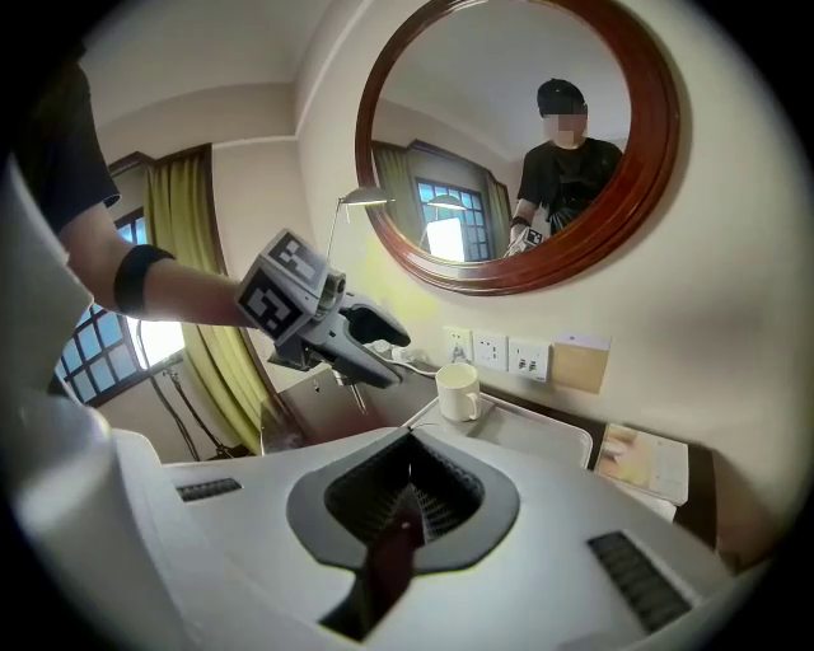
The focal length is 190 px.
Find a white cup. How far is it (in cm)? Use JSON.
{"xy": [455, 380], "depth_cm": 35.4}
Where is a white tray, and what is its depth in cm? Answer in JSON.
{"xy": [504, 424], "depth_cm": 32.9}
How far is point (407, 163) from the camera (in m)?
0.40
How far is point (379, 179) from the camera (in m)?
0.51
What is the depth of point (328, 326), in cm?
18.4
